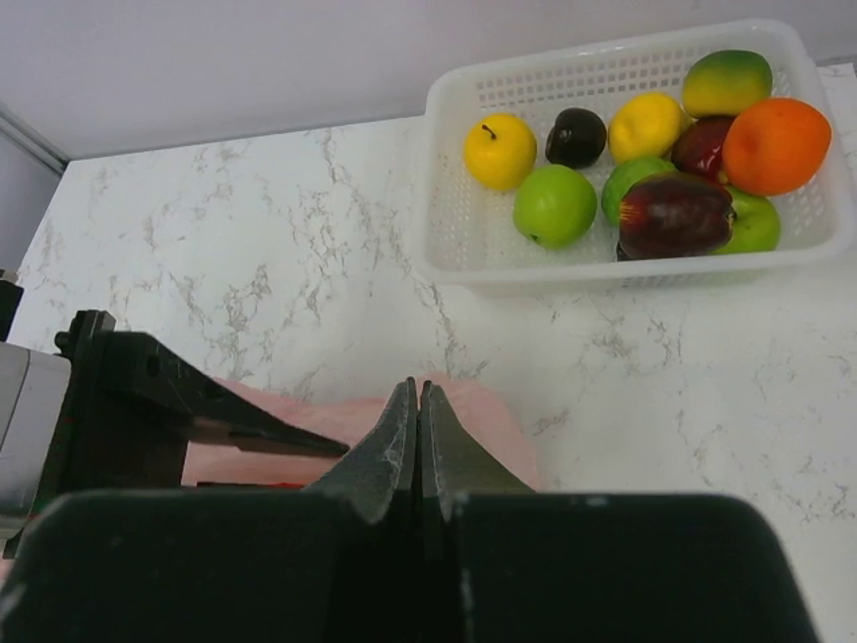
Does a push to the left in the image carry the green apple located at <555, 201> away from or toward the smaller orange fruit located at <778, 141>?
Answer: away from
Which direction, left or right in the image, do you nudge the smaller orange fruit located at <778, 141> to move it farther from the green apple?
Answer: right
